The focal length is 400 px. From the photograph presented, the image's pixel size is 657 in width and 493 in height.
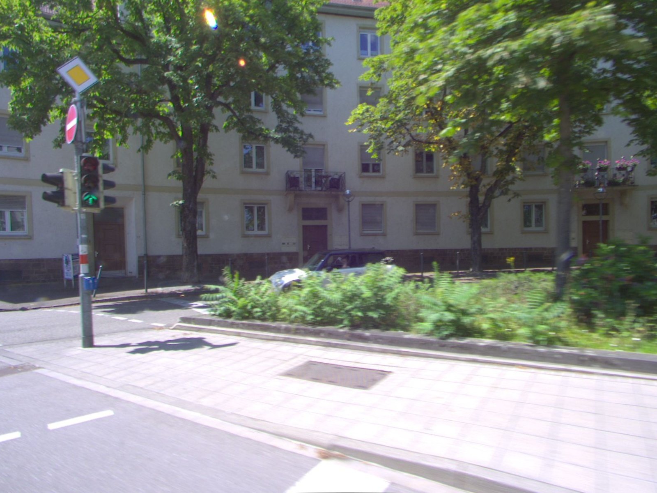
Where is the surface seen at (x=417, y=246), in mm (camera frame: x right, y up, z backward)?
(4918, -15, -22021)

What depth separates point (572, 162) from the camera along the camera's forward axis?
715cm

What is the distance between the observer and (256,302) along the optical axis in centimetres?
747

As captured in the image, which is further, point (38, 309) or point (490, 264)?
point (490, 264)

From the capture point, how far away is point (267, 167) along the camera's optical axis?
68.2ft

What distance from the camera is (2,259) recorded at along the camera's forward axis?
1601 centimetres

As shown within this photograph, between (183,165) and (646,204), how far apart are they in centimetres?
2361

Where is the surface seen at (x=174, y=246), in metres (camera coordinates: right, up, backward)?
(-7.15, -0.02, -19.14)

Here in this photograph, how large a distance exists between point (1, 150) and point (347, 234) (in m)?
16.9

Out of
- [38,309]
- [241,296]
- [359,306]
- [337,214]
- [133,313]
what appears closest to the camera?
[359,306]

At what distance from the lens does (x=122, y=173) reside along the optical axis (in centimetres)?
1826

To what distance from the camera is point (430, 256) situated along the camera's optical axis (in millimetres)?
22001

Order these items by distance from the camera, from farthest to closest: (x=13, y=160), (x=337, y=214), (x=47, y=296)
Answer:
(x=337, y=214) > (x=13, y=160) > (x=47, y=296)

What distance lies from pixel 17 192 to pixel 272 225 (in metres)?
10.3

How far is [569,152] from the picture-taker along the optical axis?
720 cm

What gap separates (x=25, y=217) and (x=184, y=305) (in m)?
10.6

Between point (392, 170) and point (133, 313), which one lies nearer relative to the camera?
point (133, 313)

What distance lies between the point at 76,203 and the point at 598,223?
2377 cm

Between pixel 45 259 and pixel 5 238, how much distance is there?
59.0 inches

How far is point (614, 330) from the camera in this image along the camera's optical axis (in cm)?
541

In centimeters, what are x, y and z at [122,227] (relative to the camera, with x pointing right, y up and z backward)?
(-941, 83, -1892)

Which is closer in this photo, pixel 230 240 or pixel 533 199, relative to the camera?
pixel 230 240

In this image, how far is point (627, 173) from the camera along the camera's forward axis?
2072cm
